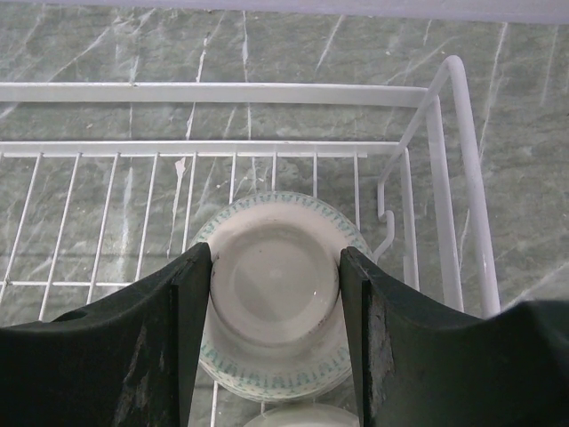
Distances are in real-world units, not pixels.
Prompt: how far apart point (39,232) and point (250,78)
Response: 207 millimetres

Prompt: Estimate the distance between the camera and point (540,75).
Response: 300 millimetres

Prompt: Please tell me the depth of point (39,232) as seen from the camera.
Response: 261 millimetres

